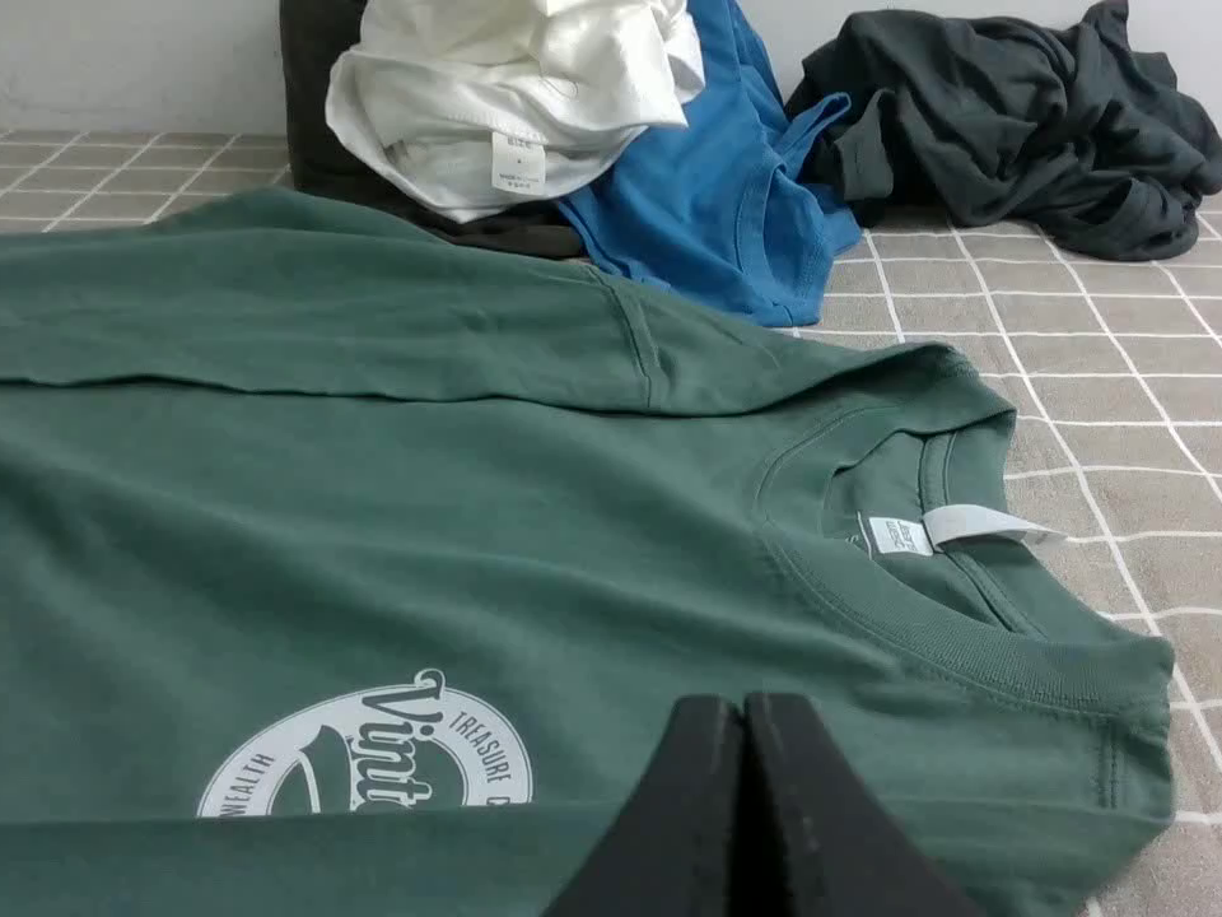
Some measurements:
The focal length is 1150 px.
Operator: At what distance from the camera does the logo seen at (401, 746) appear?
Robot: Approximately 31.7 cm
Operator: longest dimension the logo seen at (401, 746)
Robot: Approximately 7.4 cm
